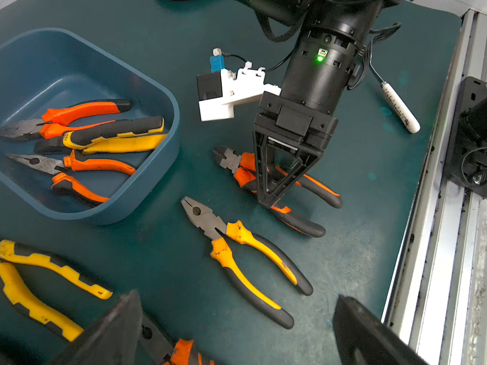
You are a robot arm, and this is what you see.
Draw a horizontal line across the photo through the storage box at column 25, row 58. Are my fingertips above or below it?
Below.
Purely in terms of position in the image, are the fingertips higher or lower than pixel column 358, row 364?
Higher.
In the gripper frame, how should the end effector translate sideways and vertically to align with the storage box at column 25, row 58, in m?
Left by 0.27 m, up by 0.09 m.
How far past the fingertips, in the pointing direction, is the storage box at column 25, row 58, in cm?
About 26 cm.
